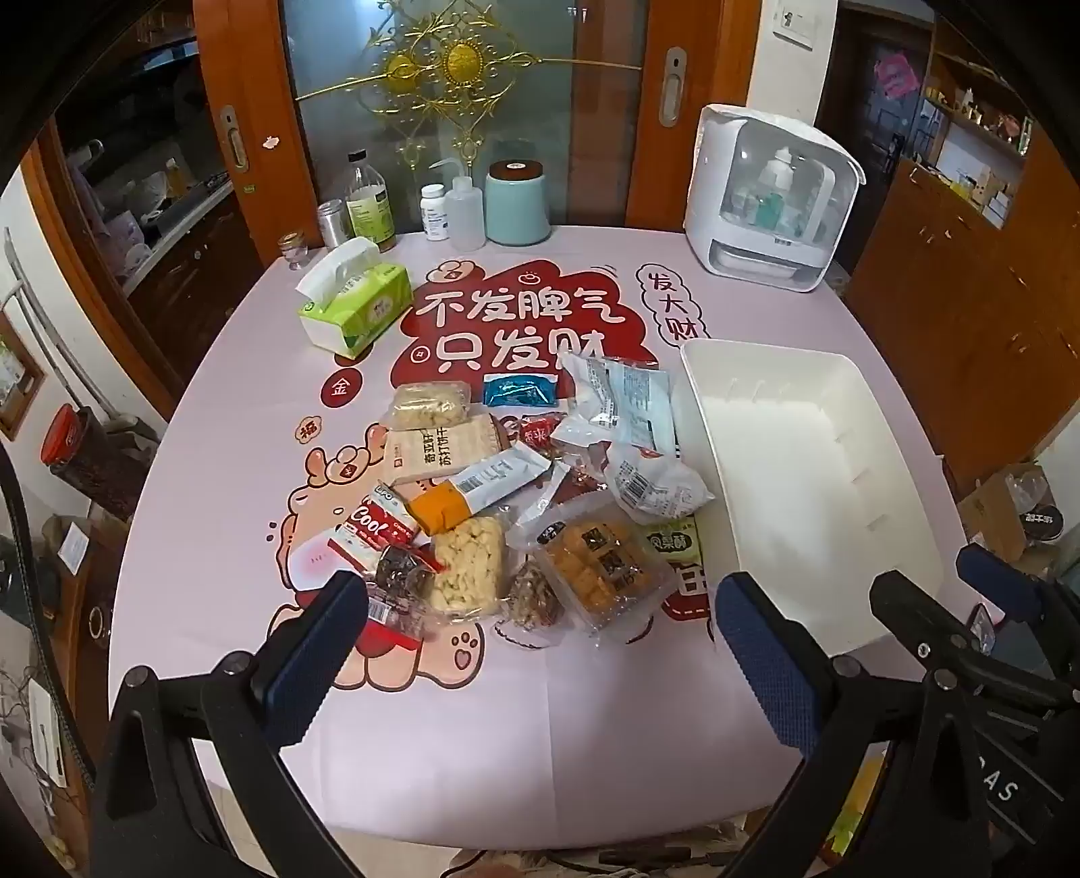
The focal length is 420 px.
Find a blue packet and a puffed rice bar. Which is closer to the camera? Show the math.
Blue packet: at (518, 390), depth ≈ 43.5 cm
Puffed rice bar: at (468, 564), depth ≈ 32.1 cm
Comparison: 32.1 < 43.5
Answer: puffed rice bar
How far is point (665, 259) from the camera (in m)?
0.633
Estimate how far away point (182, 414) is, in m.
0.446
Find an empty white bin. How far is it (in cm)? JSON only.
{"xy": [810, 473], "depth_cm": 40.2}
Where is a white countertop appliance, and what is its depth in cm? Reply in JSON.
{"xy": [770, 202], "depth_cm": 49.2}
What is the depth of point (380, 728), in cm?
26.9
